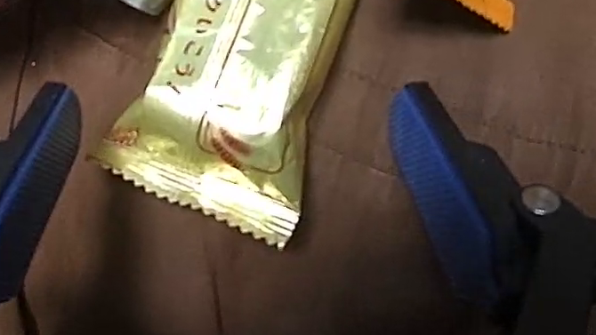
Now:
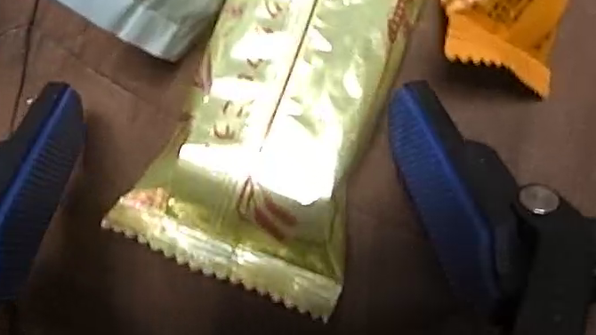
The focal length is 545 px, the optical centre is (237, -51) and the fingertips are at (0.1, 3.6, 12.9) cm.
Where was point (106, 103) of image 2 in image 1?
[98, 62]
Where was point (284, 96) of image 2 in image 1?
[238, 35]
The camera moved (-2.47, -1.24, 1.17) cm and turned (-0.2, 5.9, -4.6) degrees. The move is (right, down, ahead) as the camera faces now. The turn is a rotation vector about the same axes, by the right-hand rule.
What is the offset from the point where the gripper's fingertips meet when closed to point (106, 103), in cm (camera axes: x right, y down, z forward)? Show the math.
In image 1: (98, 62)
Lens distortion: small
With the camera's turn undone = (98, 62) rotated by (0.2, -5.9, 4.6) degrees = (28, 50)
Disparity in x = 28 - 106 = -78 px
Pixels from centre = 28 - 237 = -209 px
Depth = (focal length * move right - pixels from centre * move ahead) / disparity = (545 * (-2.47) - (-209) * 1.17) / (-78) = (-1346.15 - (-244.53)) / (-78) = -1101.62 / (-78) = 14.1 cm
Right of the camera ≈ -3.6 cm
Down from the camera ≈ 4.2 cm
Offset = (right, down, depth) - fingertips = (-3.6, 4.2, 14.1) - (0.1, 3.6, 12.9) = (-3.7, 0.6, 1.2) cm
Between the fingers? maybe
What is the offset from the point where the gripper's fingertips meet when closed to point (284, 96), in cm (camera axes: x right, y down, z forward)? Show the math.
In image 1: (238, 35)
Lens distortion: small
With the camera's turn undone = (238, 35) rotated by (0.2, -5.9, 4.6) degrees = (175, 31)
Disparity in x = 175 - 284 = -109 px
Pixels from centre = 175 - 237 = -62 px
Depth = (focal length * move right - pixels from centre * move ahead) / disparity = (545 * (-2.47) - (-62) * 1.17) / (-109) = (-1346.15 - (-72.54)) / (-109) = -1273.61 / (-109) = 11.7 cm
Right of the camera = (x - centre x) * depth / focal length = (284 - 237) * 11.7 / 545 = 1.0 cm
Down from the camera = (y - centre y) * depth / focal length = (96 - (-51)) * 11.7 / 545 = 3.2 cm
Offset = (right, down, depth) - fingertips = (1.0, 3.2, 11.7) - (0.1, 3.6, 12.9) = (0.9, -0.4, -1.2) cm
Between the fingers? yes
